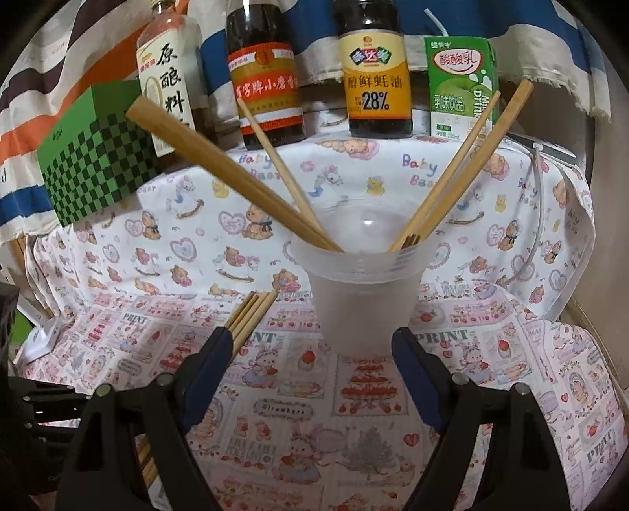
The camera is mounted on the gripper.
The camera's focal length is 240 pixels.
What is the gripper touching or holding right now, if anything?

Nothing, its jaws look empty

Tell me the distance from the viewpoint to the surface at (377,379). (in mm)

160 millimetres

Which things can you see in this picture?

Bottles, a green carton, a green checkered box, a plastic cup, chopsticks, patterned cloths

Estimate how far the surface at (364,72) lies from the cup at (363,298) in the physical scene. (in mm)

170 millimetres

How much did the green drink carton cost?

Can't tell from the photo

